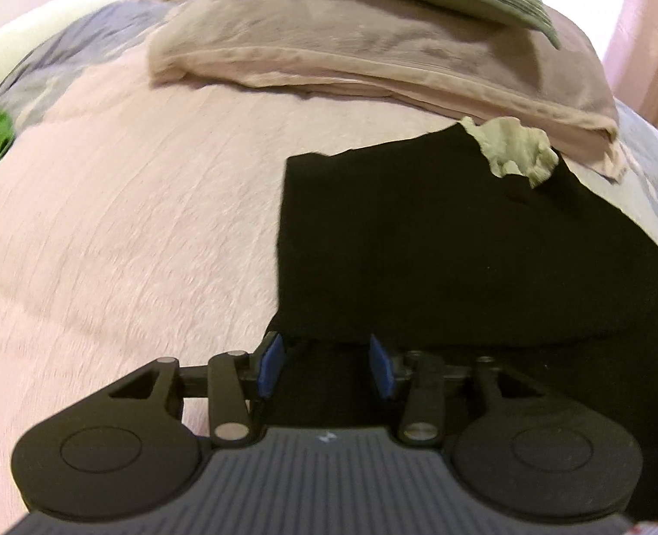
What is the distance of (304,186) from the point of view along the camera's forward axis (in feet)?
0.832

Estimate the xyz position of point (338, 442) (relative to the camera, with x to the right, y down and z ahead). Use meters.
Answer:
(0.002, 0.036, 0.061)

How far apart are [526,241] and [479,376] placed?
0.191m

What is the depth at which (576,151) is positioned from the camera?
1.086 ft

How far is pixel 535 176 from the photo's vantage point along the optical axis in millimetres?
263

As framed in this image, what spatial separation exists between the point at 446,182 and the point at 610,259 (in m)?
0.187

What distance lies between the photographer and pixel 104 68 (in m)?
0.403

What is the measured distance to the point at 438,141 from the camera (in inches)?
11.01

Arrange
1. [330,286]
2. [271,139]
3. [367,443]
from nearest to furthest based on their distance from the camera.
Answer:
[367,443] → [330,286] → [271,139]

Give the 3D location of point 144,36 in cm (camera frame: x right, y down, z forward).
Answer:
(-42.9, -53.5, 51.5)

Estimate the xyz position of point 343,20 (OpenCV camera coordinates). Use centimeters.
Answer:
(1.6, -30.2, 31.2)

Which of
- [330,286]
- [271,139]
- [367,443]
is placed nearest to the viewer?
[367,443]

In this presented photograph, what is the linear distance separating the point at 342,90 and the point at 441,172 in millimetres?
184

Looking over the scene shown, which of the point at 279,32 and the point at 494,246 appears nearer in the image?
the point at 494,246

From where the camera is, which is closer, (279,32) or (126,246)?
(126,246)

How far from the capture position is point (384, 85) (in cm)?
34.2

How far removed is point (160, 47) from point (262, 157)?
272 mm

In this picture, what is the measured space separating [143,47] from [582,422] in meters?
0.759

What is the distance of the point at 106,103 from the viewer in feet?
1.113

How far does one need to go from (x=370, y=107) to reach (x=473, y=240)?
0.695ft

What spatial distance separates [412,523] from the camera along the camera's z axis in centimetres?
3.9

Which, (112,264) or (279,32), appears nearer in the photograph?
(112,264)

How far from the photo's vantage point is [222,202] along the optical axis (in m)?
0.250
